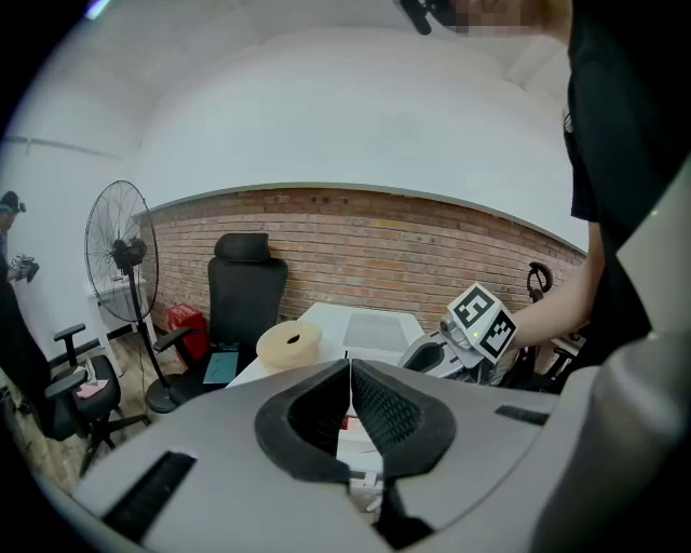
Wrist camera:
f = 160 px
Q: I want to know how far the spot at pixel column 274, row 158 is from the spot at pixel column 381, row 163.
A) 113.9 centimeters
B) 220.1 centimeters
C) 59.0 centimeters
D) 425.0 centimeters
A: C
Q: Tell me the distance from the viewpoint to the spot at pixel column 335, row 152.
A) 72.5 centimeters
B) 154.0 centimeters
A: A
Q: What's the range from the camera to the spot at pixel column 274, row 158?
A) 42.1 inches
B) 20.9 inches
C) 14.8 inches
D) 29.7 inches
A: D
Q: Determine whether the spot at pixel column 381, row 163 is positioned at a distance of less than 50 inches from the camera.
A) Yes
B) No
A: A
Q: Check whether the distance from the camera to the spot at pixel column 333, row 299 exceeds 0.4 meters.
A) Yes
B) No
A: A
